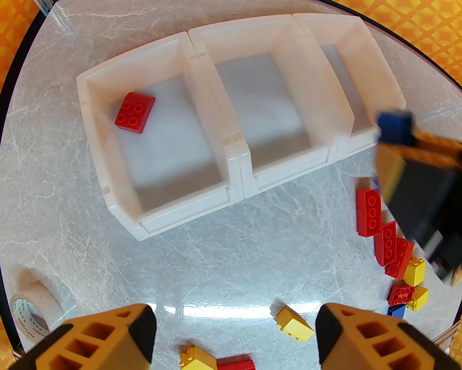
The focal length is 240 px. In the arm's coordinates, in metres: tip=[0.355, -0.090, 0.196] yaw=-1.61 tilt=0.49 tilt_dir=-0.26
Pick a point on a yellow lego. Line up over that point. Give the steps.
Yellow lego: pixel (291, 324)
Spot straight below the gripper: (198, 234)
Offset right in the image ~ 0.109 m
Offset up in the image ~ -0.115 m
Image right, in the arm's axes = (cos(yaw), sin(yaw)) = (cos(-1.61), sin(-1.61)) = (-0.039, -0.999)
Image up, in the arm's axes = (-sin(yaw), cos(yaw)) = (0.999, -0.039)
Move = offset right * image right + offset up * image up = 0.109 * (-0.039, -0.999) + (-0.115) * (0.999, -0.039) = (-0.119, -0.104) m
Goal = tip + move = (0.355, -0.090) + (-0.119, -0.104) = (0.236, -0.194) m
Distance to move = sqrt((-0.119)**2 + (-0.104)**2) = 0.158 m
Lined up to begin with (within 0.02 m)? 0.158 >= 0.02, so no
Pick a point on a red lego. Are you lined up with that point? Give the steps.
Red lego: pixel (135, 110)
Spot straight below the gripper: (198, 234)
Offset right in the image ~ -0.075 m
Offset up in the image ~ 0.140 m
Image right, in the arm's axes = (cos(yaw), sin(yaw)) = (cos(-1.61), sin(-1.61)) = (-0.039, -0.999)
Image up, in the arm's axes = (-sin(yaw), cos(yaw)) = (0.999, -0.039)
Move = offset right * image right + offset up * image up = -0.075 * (-0.039, -0.999) + 0.140 * (0.999, -0.039) = (0.143, 0.069) m
Goal = tip + move = (0.355, -0.090) + (0.143, 0.069) = (0.498, -0.021) m
Distance to move = sqrt(0.143**2 + 0.069**2) = 0.159 m
Lined up (within 0.02 m)? 0.159 >= 0.02, so no
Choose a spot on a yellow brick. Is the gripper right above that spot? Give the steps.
Yellow brick: pixel (414, 275)
Spot straight below the gripper: (198, 234)
Offset right in the image ~ 0.346 m
Offset up in the image ~ -0.090 m
Image right, in the arm's axes = (cos(yaw), sin(yaw)) = (cos(-1.61), sin(-1.61)) = (-0.039, -0.999)
Image up, in the arm's axes = (-sin(yaw), cos(yaw)) = (0.999, -0.039)
Move = offset right * image right + offset up * image up = 0.346 * (-0.039, -0.999) + (-0.090) * (0.999, -0.039) = (-0.103, -0.342) m
Goal = tip + move = (0.355, -0.090) + (-0.103, -0.342) = (0.252, -0.432) m
Distance to move = sqrt((-0.103)**2 + (-0.342)**2) = 0.357 m
Lined up (within 0.02 m)? 0.357 >= 0.02, so no
